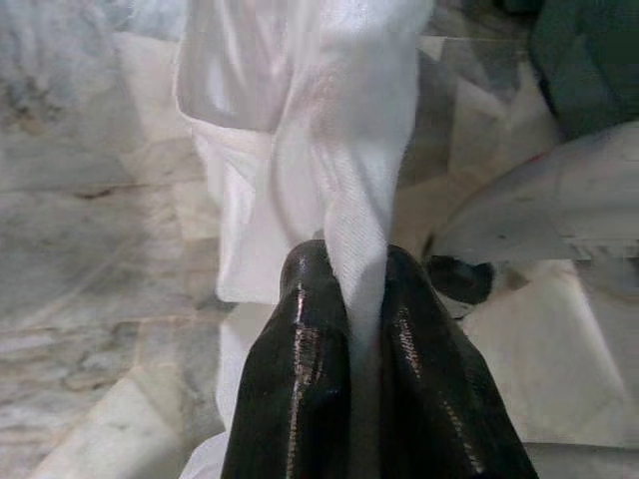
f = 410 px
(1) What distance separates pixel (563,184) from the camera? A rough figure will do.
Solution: Looks like 31 centimeters.
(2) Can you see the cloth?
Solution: yes
